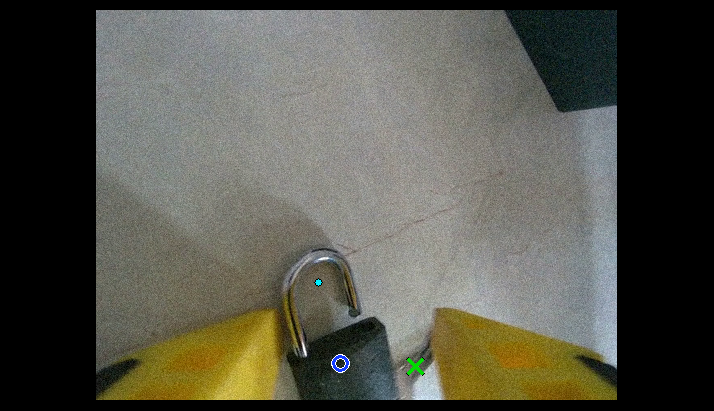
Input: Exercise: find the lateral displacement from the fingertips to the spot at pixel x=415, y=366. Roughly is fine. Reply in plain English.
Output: My estimate is 26 mm to the right.
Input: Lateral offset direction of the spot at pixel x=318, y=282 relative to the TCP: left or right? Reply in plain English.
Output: Left.
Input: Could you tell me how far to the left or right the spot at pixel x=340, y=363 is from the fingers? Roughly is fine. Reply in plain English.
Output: For the spot at pixel x=340, y=363: 4 mm to the left.
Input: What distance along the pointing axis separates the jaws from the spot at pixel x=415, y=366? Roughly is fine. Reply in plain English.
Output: The spot at pixel x=415, y=366 is 24 mm ahead.
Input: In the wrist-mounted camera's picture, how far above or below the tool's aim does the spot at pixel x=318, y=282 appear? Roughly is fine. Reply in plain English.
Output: I'd say 5 mm up.
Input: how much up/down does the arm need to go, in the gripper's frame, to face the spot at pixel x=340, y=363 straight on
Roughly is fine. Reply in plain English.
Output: Target offset 9 mm down.
